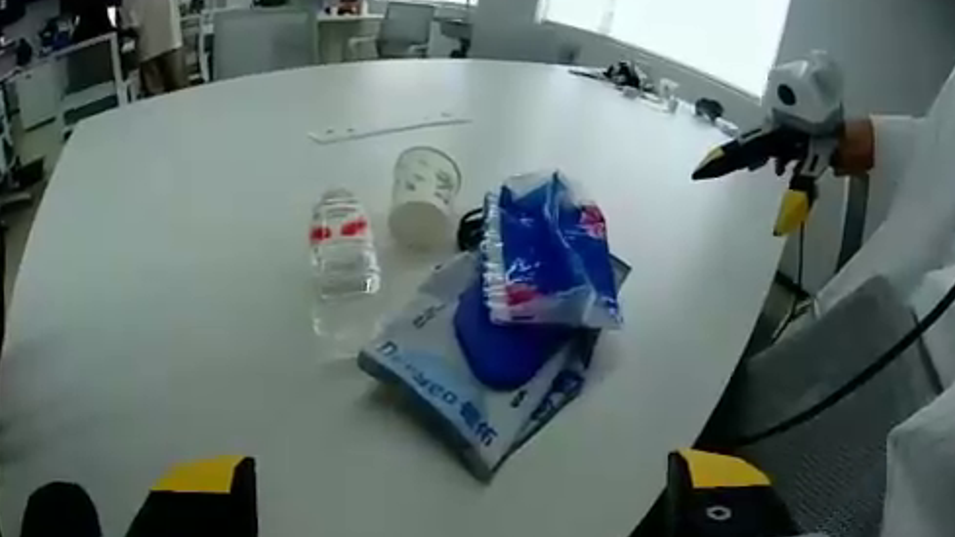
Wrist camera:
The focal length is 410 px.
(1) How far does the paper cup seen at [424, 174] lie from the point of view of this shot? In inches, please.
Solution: 14.4 in
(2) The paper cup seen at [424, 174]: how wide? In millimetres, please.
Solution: 54 mm
